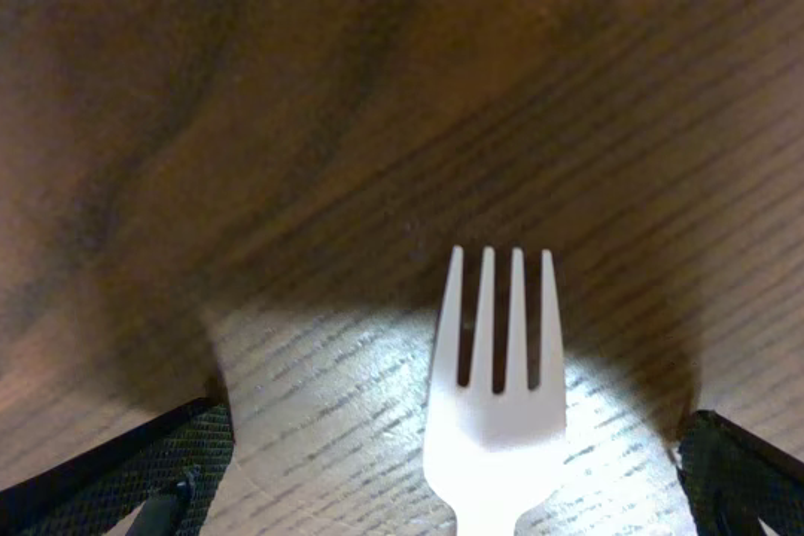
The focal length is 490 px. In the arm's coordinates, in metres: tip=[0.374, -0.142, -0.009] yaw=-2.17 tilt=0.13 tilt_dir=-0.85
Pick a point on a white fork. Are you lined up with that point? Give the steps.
White fork: at (493, 447)
Going straight down, the gripper lands at: (450, 443)
Error right in the image ≈ 0.007 m
Error up in the image ≈ 0.004 m
Image right, in the arm's axes = (cos(yaw), sin(yaw)) = (cos(-2.17), sin(-2.17)) = (-0.564, -0.826)
Image up, in the arm's axes = (-sin(yaw), cos(yaw)) = (0.826, -0.564)
Move = error right × image right + error up × image up = 0.007 × (-0.564, -0.826) + 0.004 × (0.826, -0.564) = (-0.001, -0.008) m
Goal = tip + move = (0.374, -0.142) + (-0.001, -0.008) = (0.373, -0.150) m
Distance to move = √((-0.001)² + (-0.008)²) = 0.008 m
Lined up (within 0.02 m)? 0.008 < 0.02, so yes
